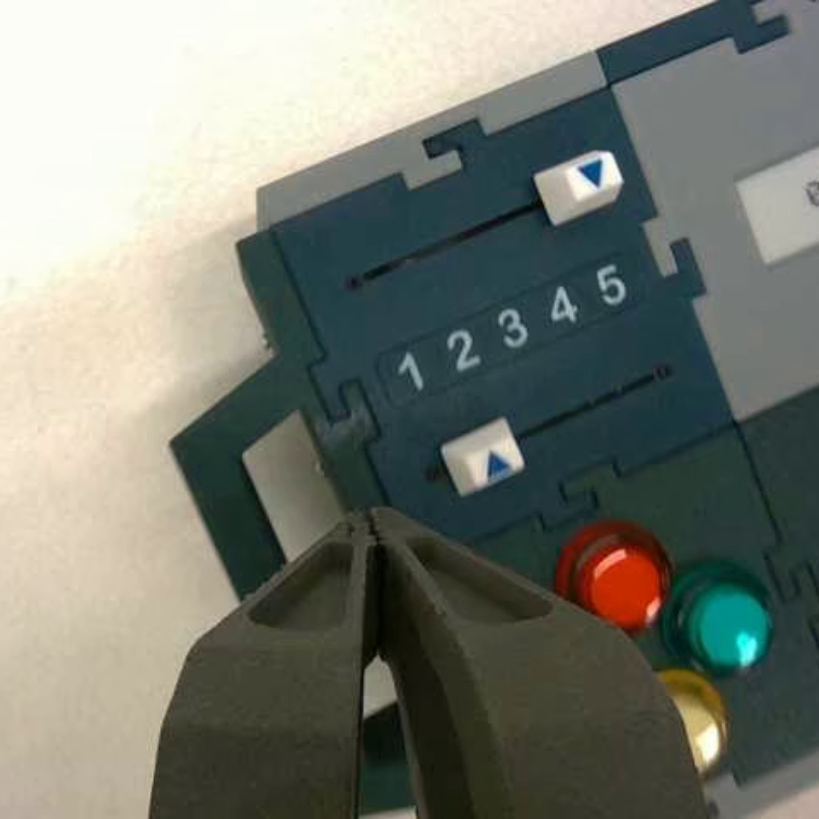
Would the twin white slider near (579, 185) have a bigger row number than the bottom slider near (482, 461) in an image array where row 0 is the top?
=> No
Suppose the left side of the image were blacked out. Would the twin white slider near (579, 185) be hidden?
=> No
